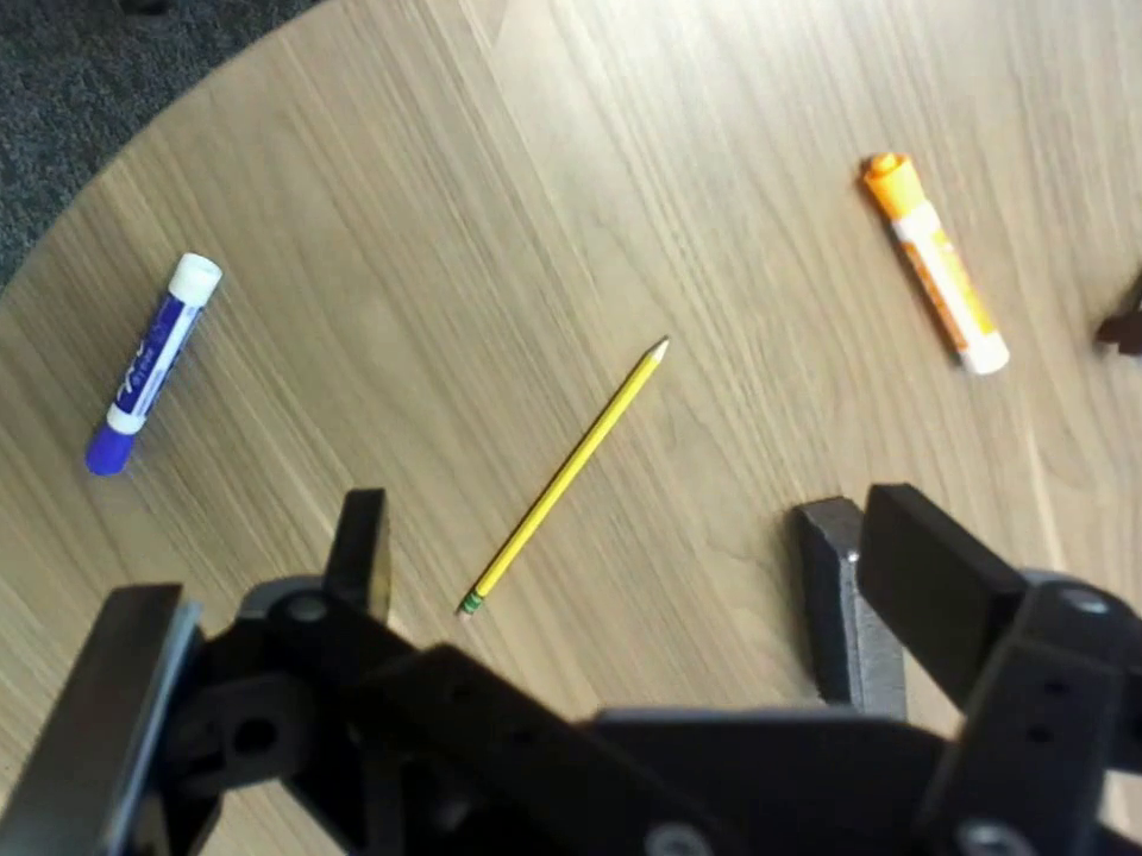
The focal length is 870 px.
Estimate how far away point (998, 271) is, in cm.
41.7
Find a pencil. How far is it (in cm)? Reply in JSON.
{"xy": [650, 360], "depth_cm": 42.6}
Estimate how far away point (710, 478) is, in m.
0.46
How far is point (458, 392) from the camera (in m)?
0.43
